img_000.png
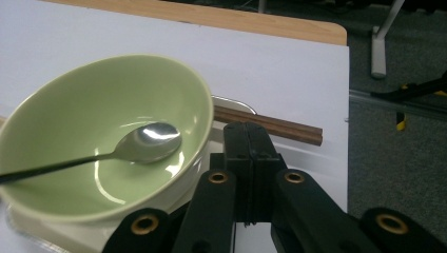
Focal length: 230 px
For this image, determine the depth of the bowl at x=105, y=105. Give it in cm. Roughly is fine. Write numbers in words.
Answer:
Eighteen centimetres.
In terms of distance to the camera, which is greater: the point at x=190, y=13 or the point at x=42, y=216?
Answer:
The point at x=190, y=13.
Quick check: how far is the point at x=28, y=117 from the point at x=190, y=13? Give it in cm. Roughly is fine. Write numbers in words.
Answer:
Thirty-two centimetres.
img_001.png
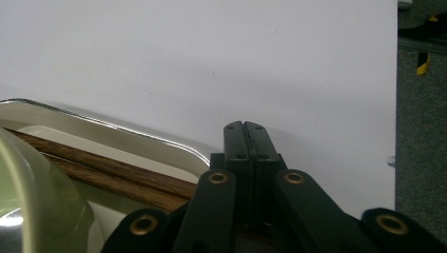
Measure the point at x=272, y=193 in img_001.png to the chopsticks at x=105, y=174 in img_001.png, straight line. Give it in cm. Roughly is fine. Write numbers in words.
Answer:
Nine centimetres.
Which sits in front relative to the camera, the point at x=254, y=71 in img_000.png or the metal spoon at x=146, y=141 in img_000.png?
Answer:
The metal spoon at x=146, y=141 in img_000.png.
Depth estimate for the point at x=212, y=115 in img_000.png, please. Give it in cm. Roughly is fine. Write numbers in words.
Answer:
Twelve centimetres.
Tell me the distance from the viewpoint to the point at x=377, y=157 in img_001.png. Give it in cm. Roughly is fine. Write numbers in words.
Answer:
Twelve centimetres.
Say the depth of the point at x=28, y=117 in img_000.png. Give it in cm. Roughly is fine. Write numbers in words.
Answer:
Fourteen centimetres.
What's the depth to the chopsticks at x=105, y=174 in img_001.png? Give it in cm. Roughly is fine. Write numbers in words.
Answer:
Twelve centimetres.
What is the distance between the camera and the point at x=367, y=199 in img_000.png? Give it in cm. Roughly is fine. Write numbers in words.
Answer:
Eighty-one centimetres.
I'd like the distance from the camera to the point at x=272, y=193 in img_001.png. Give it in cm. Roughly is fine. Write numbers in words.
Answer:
Eight centimetres.
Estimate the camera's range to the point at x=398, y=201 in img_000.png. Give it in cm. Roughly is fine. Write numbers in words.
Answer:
Eighty-one centimetres.
